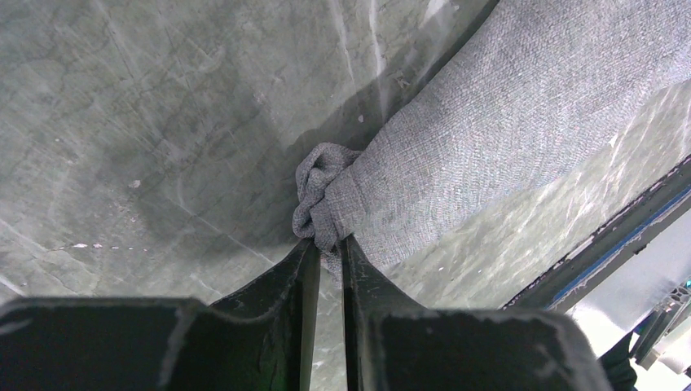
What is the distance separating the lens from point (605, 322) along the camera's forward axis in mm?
535

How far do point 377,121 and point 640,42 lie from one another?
0.318 ft

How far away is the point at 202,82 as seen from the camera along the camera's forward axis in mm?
100

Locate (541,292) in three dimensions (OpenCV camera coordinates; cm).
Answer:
(18.3, 8.8, 32.5)

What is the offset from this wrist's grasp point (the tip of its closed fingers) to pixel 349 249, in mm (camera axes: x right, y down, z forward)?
(8, 0, -31)

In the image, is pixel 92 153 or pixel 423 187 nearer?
pixel 92 153

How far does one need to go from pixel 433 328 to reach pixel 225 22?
0.314 feet

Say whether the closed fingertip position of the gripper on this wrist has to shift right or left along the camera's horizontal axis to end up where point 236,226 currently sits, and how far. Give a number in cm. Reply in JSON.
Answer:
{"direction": "left", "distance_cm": 3.4}

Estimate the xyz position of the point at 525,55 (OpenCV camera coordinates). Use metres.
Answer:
(0.061, -0.048, 0.118)

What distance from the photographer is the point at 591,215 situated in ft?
0.947

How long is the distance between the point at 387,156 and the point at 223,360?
90 mm

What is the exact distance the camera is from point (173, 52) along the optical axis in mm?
93

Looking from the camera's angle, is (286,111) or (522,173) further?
(522,173)

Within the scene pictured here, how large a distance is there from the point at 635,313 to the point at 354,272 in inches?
29.82

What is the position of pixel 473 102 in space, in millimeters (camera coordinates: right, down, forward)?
(44, -32, 118)

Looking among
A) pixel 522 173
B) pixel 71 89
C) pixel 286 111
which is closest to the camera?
pixel 71 89

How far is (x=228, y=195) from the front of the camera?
0.123 metres

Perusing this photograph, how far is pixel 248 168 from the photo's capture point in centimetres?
12.2

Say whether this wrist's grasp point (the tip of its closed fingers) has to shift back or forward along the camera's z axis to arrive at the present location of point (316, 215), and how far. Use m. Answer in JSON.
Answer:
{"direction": "back", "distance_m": 0.020}

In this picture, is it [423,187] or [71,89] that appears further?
[423,187]

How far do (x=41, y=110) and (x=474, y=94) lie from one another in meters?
0.124

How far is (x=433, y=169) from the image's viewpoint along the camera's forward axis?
123 millimetres

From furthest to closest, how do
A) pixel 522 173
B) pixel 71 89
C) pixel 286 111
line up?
1. pixel 522 173
2. pixel 286 111
3. pixel 71 89

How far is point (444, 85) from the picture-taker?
0.120 m

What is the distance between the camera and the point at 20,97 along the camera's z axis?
0.084 m

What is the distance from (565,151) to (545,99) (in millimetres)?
28

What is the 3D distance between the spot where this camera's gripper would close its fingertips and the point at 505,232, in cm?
14.1
